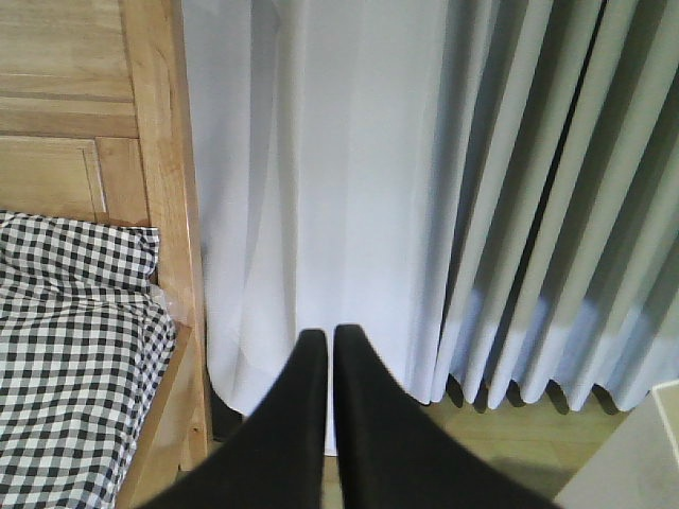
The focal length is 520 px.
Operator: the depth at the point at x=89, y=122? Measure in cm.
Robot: ~76 centimetres
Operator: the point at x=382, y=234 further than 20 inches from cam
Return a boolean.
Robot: true
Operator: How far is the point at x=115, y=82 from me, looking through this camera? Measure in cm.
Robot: ~73 centimetres
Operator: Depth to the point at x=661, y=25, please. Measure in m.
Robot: ~0.88 metres
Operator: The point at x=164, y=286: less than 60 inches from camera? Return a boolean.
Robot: true
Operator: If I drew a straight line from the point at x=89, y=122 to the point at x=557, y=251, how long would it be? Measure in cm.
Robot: ~95 centimetres
